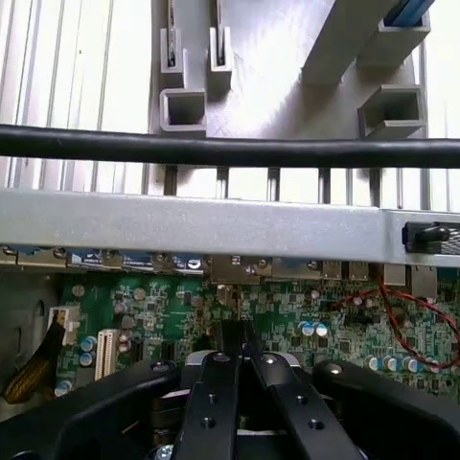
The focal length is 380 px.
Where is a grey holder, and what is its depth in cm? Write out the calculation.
Location: (390, 115)
Edge pixels: (357, 115), (420, 109)
Size in pixels = √((420 − 357)² + (115 − 109)²) = 63 px
Real size ≈ 4.5 cm
Distance = focal length × real size / size in pixels = 380 × 4.5 / 63 = 27.1 cm
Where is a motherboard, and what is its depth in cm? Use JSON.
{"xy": [164, 316], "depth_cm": 25.8}
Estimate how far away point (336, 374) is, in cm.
10.6
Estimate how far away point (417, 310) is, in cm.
26.0
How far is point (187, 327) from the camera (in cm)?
25.7
